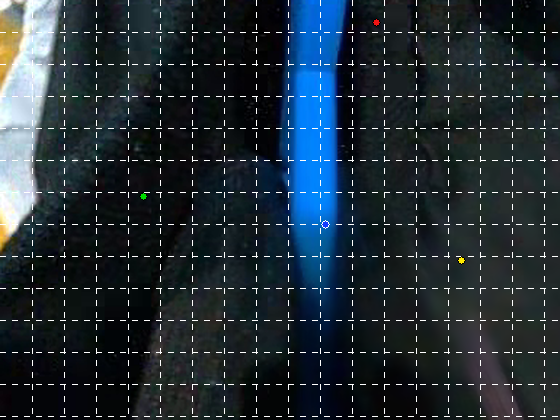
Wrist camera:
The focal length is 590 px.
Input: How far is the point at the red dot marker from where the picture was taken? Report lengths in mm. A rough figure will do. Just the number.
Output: 90
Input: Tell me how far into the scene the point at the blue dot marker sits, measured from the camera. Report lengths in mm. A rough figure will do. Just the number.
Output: 77
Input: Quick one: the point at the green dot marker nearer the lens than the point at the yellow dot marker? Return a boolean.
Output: True
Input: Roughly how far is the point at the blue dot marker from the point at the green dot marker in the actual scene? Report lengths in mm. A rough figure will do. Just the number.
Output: 25
